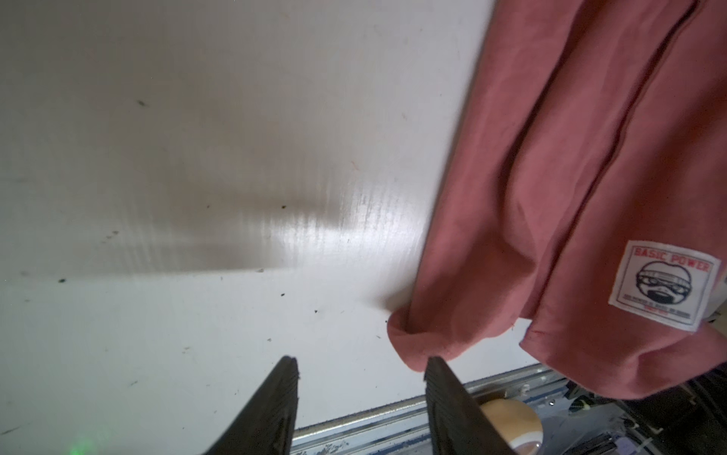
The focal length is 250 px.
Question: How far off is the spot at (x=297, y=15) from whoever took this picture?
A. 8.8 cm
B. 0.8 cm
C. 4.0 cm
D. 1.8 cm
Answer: A. 8.8 cm

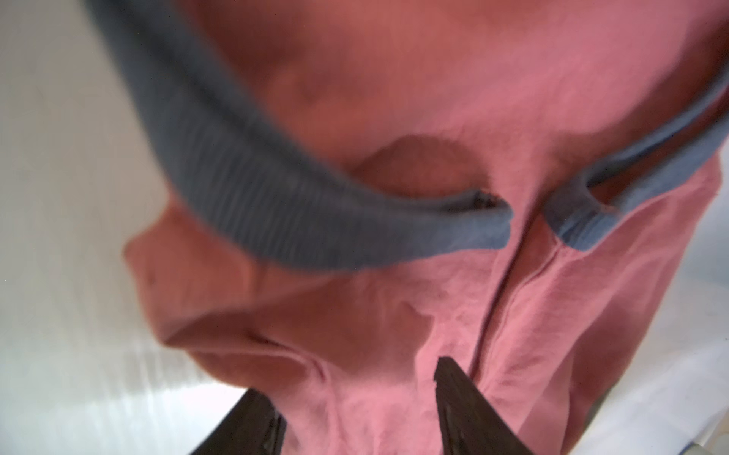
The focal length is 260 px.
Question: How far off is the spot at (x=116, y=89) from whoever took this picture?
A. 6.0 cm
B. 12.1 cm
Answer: A. 6.0 cm

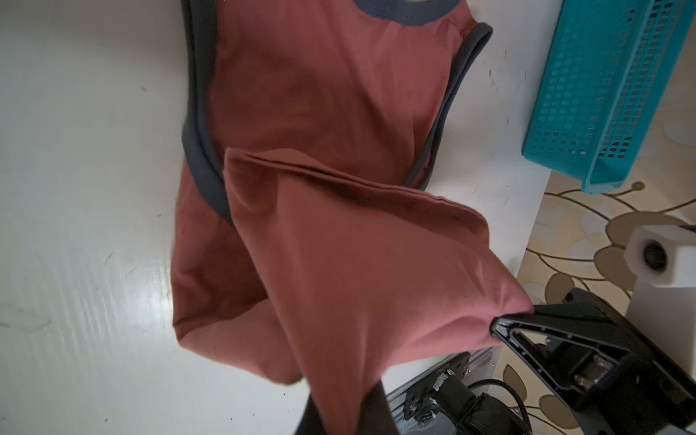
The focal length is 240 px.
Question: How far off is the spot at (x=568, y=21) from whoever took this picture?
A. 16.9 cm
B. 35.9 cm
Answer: B. 35.9 cm

